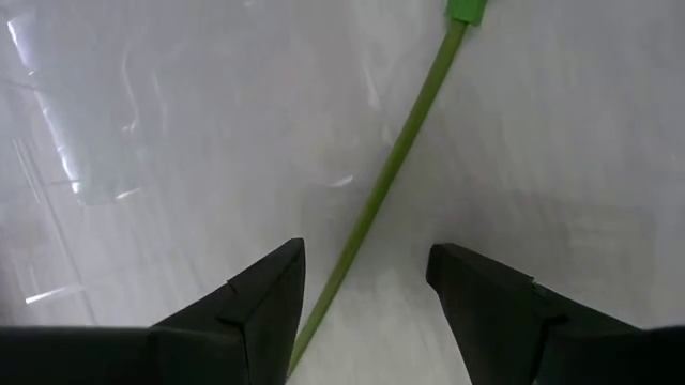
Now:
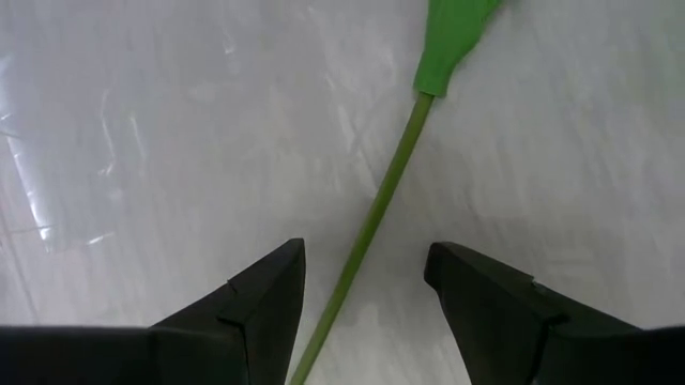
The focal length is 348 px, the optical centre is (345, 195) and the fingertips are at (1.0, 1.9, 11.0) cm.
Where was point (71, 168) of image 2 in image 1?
[97, 125]
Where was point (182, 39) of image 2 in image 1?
out of view
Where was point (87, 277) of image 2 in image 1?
[117, 230]
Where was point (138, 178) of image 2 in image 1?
[160, 135]
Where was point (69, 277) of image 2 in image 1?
[100, 229]
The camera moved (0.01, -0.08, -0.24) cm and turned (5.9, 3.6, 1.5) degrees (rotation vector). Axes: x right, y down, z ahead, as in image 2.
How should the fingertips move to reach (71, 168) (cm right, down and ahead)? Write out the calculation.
In image 1: (97, 125)
Lens distortion: small
With the camera's turn undone = (97, 125) rotated by (-5.9, -3.6, -1.5) degrees = (65, 166)
Shift in x = 65 - 71 = -6 px, too small to triangulate
Estimated depth ≈ 10.5 cm
Right of the camera = (x - centre x) · depth / focal length = (71 - 345) · 10.5 / 348 = -8.3 cm
Down from the camera = (y - centre y) · depth / focal length = (168 - 195) · 10.5 / 348 = -0.8 cm
From the fingertips = (right, down, depth) - fingertips = (-8.3, -0.8, 10.5) - (1.0, 1.9, 11.0) = (-9.3, -2.7, -0.5) cm
Between the fingers? no
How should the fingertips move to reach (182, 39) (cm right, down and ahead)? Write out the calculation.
In image 1: out of view, so can't triangulate
Estimated depth ≈ 9.7 cm
Right of the camera = (x - centre x) · depth / focal length = (182 - 345) · 9.7 / 348 = -4.5 cm
Down from the camera = (y - centre y) · depth / focal length = (39 - 195) · 9.7 / 348 = -4.3 cm
From the fingertips = (right, down, depth) - fingertips = (-4.5, -4.3, 9.7) - (1.0, 1.9, 11.0) = (-5.5, -6.2, -1.3) cm
Between the fingers? no
